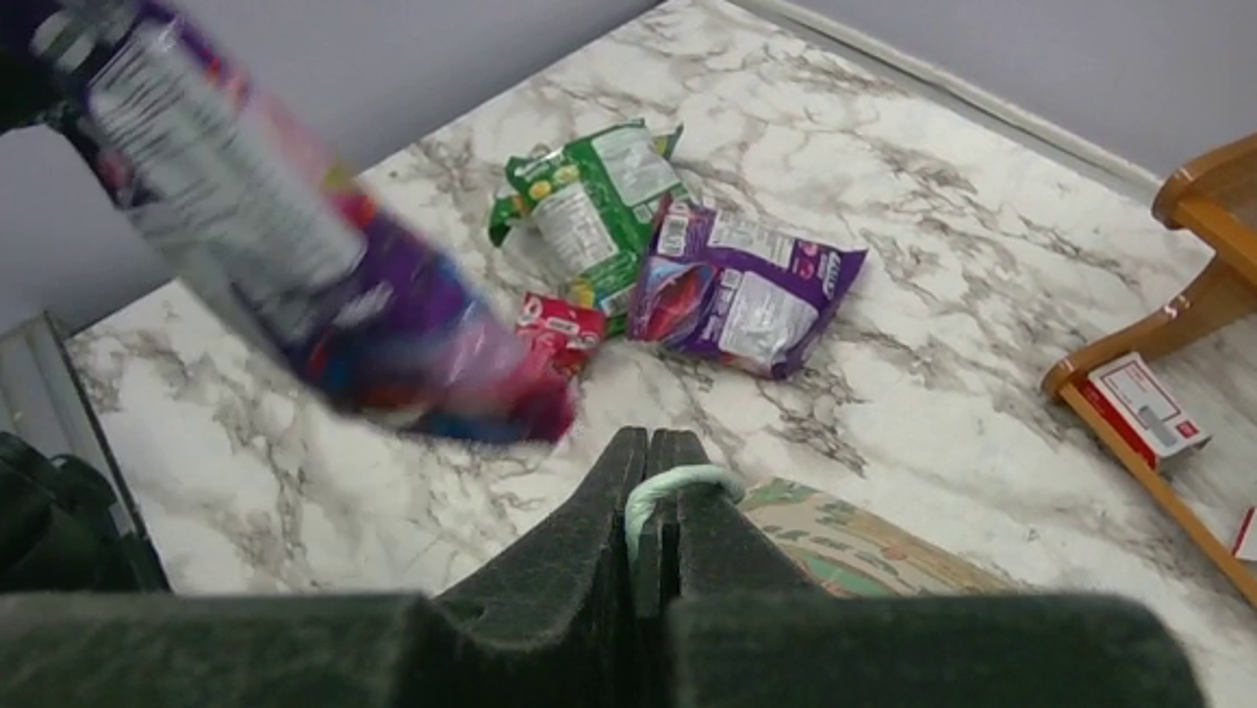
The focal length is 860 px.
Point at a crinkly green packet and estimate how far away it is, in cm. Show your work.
Position in the image: (593, 192)
Opposite edges: (507, 167), (649, 232)
Apparent size = √((649 - 507)² + (232 - 167)²) = 156 px
Physical size ≈ 11.7 cm
Depth = focal length · physical size / apparent size = 860 · 11.7 / 156 = 64.5 cm
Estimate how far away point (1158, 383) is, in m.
0.522
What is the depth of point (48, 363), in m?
0.693
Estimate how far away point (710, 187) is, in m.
0.726
